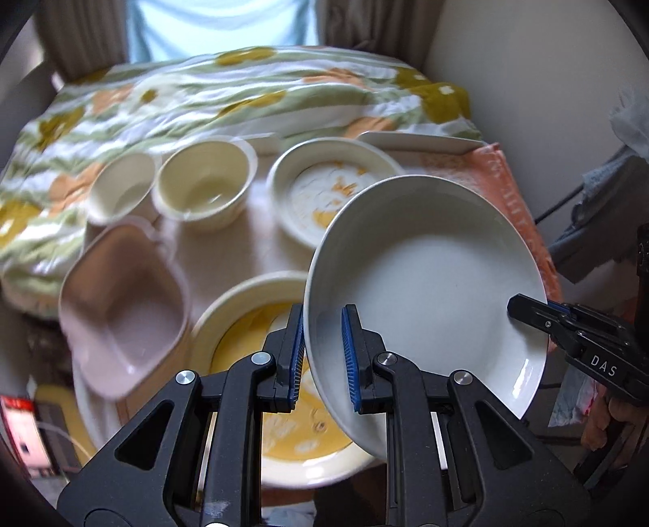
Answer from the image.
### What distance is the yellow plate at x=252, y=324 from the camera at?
approx. 219 millimetres

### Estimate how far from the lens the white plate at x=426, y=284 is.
approx. 145 millimetres

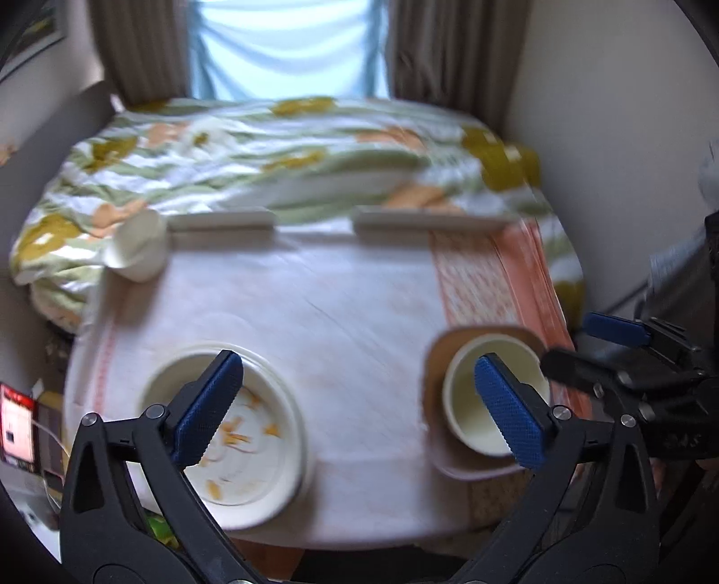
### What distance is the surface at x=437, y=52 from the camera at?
approx. 883 millimetres

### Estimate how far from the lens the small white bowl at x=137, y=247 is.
approx. 337 millimetres

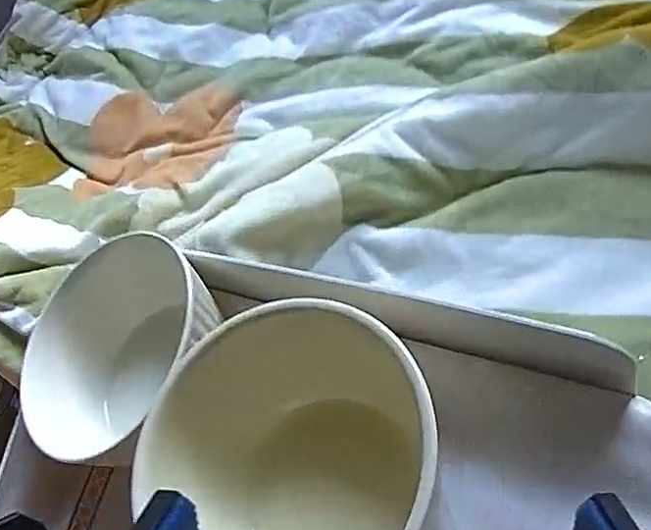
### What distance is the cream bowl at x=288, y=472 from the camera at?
approx. 231 millimetres

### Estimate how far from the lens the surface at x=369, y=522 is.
approx. 209 millimetres

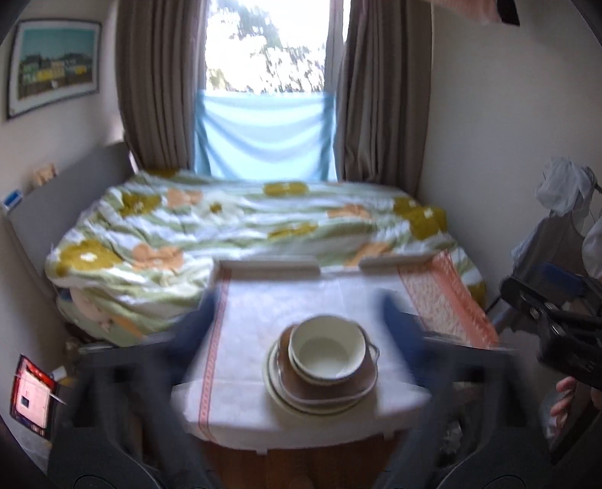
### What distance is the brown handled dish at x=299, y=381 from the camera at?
approx. 297 millimetres

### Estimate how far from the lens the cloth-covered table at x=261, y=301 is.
approx. 517 millimetres

